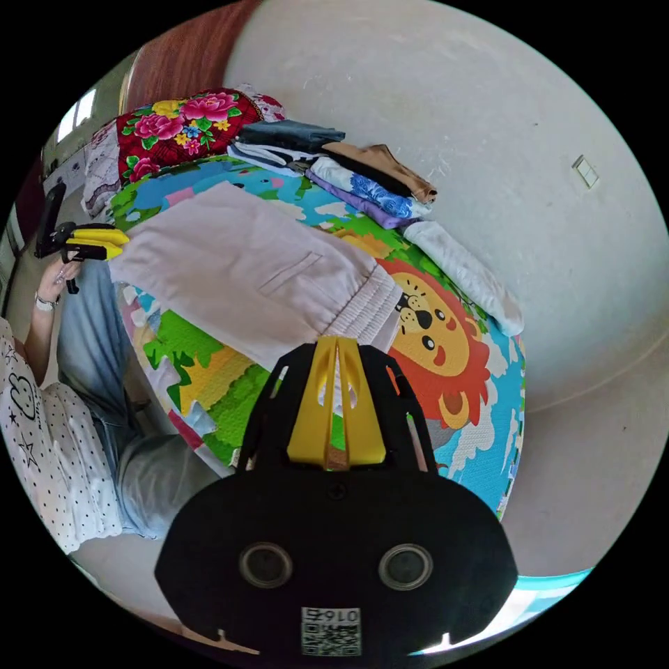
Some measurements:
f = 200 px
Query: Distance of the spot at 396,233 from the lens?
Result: 56.8 centimeters
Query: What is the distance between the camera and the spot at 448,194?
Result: 62.3 centimeters
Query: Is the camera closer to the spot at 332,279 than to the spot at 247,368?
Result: no
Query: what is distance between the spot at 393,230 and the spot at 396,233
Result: 1.8 centimeters
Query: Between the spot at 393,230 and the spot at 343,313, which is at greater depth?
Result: the spot at 393,230
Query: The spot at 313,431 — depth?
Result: 6.6 centimeters
